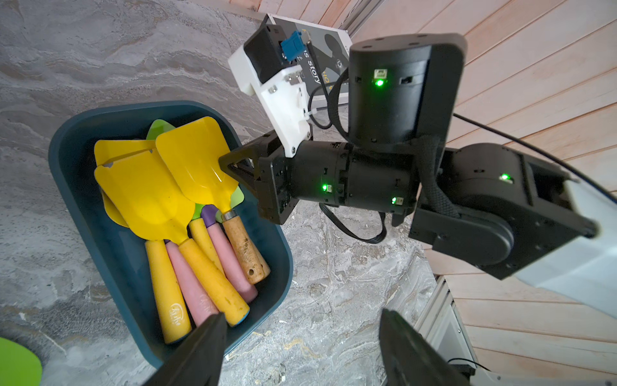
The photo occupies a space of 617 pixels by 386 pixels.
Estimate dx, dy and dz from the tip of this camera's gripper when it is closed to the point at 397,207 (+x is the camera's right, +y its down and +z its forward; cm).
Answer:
(7.3, -4.3, 7.2)

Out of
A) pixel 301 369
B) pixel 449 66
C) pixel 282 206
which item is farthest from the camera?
pixel 301 369

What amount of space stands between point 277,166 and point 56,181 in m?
0.175

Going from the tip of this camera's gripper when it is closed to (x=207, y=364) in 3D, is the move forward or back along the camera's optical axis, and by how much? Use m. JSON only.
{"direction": "back", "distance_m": 0.018}

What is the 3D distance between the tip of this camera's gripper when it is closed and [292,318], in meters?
0.256

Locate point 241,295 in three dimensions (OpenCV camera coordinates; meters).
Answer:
(-0.071, 0.106, 0.251)

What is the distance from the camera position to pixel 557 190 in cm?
13.7

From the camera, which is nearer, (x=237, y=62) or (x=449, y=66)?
(x=449, y=66)

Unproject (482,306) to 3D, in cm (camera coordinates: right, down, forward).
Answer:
(48.4, 27.5, 58.0)

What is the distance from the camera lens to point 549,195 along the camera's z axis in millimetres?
137

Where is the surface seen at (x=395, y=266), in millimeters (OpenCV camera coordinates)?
(216, 151, 503)

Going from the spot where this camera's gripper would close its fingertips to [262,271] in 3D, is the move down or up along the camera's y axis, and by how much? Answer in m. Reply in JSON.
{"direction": "down", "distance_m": 0.032}

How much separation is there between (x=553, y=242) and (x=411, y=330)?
115 millimetres

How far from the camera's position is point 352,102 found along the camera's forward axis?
13.9cm

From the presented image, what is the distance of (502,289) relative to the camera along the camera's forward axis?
1.773 feet

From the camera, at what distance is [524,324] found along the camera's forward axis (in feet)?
1.724

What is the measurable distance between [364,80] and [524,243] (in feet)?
0.436

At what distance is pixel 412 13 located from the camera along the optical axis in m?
0.528

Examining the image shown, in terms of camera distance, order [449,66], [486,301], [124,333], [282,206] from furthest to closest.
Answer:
[486,301]
[124,333]
[282,206]
[449,66]

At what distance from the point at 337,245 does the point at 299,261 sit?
92 mm

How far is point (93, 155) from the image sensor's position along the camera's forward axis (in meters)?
0.227

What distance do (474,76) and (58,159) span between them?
694 mm

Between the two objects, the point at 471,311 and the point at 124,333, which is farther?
the point at 471,311

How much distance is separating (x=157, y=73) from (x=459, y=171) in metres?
0.369

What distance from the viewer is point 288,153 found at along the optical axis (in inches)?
7.45

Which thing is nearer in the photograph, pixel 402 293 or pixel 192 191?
pixel 192 191

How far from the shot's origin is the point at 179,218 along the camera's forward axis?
23.7cm
